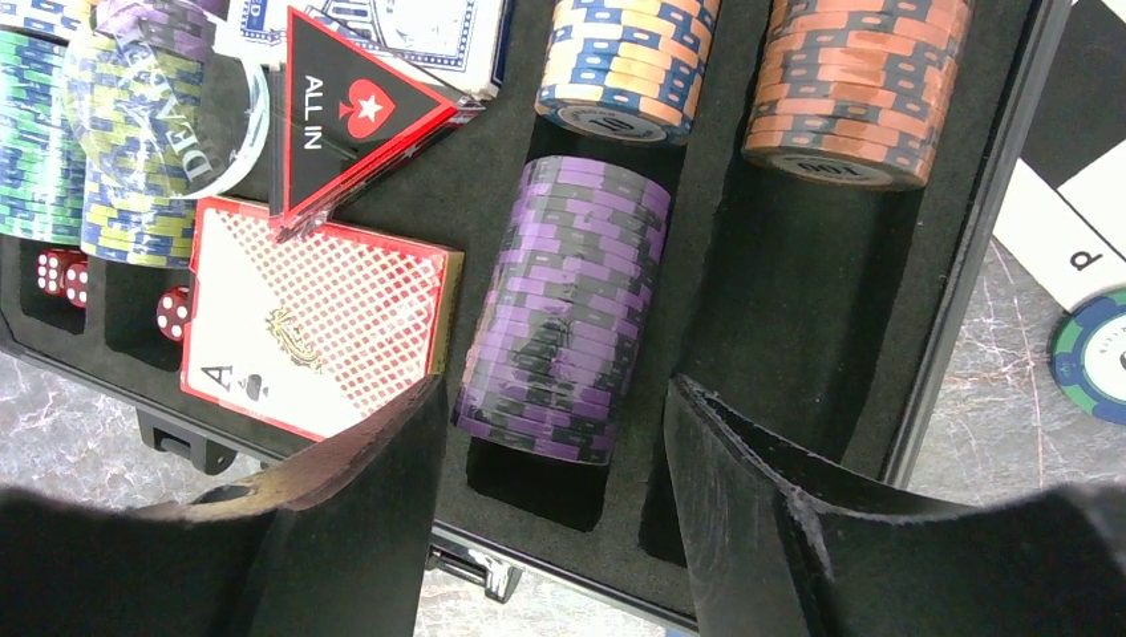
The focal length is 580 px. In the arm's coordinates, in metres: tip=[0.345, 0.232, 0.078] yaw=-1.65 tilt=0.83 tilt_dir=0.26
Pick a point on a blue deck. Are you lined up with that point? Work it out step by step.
Blue deck: at (385, 27)
Going straight down, the gripper lands at: (554, 385)
Gap right in the image ≈ -0.048 m
Gap up in the image ≈ 0.095 m
Image right, in the arm's axes = (cos(yaw), sin(yaw)) = (cos(-1.65), sin(-1.65)) = (-0.079, -0.997)
Image up, in the arm's axes = (-sin(yaw), cos(yaw)) = (0.997, -0.079)
Move = gap right × image right + gap up × image up = -0.048 × (-0.079, -0.997) + 0.095 × (0.997, -0.079) = (0.099, 0.040) m
Target = tip + move = (0.345, 0.232) + (0.099, 0.040) = (0.444, 0.272) m
Distance to move = √(0.099² + 0.040²) = 0.107 m
Lined up (within 0.02 m)? 0.107 ≥ 0.02, so no
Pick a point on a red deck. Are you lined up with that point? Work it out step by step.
Red deck: at (319, 319)
Going straight down, the gripper lands at: (554, 385)
Gap right in the image ≈ -0.071 m
Gap up in the image ≈ 0.015 m
Image right, in the arm's axes = (cos(yaw), sin(yaw)) = (cos(-1.65), sin(-1.65)) = (-0.079, -0.997)
Image up, in the arm's axes = (-sin(yaw), cos(yaw)) = (0.997, -0.079)
Move = gap right × image right + gap up × image up = -0.071 × (-0.079, -0.997) + 0.015 × (0.997, -0.079) = (0.021, 0.070) m
Target = tip + move = (0.345, 0.232) + (0.021, 0.070) = (0.366, 0.302) m
Distance to move = √(0.021² + 0.070²) = 0.073 m
Lined up (within 0.02 m)? 0.073 ≥ 0.02, so no
